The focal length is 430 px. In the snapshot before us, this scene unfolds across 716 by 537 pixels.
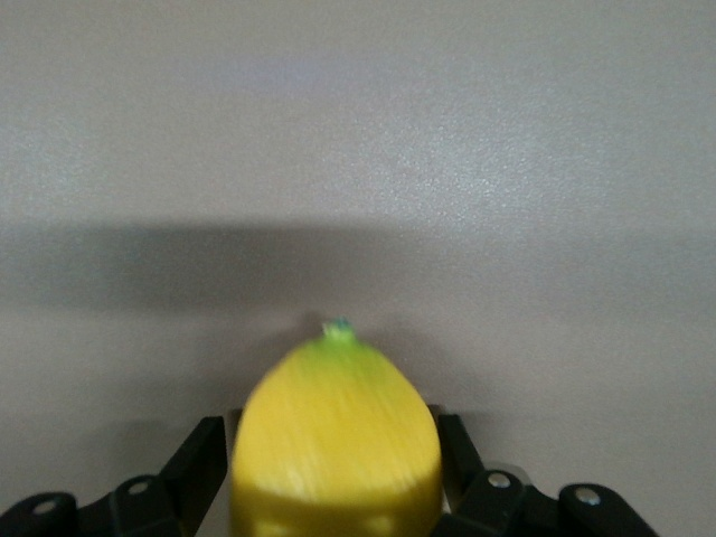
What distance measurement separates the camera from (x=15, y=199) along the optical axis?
0.140 meters

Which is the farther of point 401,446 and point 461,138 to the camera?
point 461,138

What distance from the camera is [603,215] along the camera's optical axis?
5.66 inches

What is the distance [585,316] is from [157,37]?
0.549 ft

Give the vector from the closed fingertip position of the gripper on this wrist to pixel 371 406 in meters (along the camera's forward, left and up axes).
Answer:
(-0.044, -0.014, 0.022)

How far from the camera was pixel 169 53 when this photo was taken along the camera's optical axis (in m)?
0.136

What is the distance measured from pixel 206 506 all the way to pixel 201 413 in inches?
1.16

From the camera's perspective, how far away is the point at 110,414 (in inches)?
5.86

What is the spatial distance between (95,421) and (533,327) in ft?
0.507

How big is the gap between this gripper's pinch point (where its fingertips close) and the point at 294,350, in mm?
38

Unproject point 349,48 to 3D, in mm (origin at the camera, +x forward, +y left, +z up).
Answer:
(137, 4, 70)

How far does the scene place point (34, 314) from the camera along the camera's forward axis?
0.145 meters

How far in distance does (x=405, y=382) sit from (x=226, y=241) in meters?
0.074

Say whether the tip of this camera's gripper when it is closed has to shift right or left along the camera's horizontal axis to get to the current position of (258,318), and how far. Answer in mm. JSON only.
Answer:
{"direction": "left", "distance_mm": 23}

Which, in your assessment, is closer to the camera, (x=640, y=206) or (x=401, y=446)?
(x=401, y=446)

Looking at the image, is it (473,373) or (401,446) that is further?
(473,373)

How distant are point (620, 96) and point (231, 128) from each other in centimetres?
12.7

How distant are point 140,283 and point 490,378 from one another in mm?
123

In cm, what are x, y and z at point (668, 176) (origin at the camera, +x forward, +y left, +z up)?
(14.3, -10.2, 3.1)

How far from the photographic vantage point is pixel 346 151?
0.460ft

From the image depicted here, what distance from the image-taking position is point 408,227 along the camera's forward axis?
14.3cm

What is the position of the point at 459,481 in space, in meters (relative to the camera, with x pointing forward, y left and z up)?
(0.121, -0.028, -0.059)

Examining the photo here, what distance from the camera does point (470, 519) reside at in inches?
3.48

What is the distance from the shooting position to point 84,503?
0.153 meters
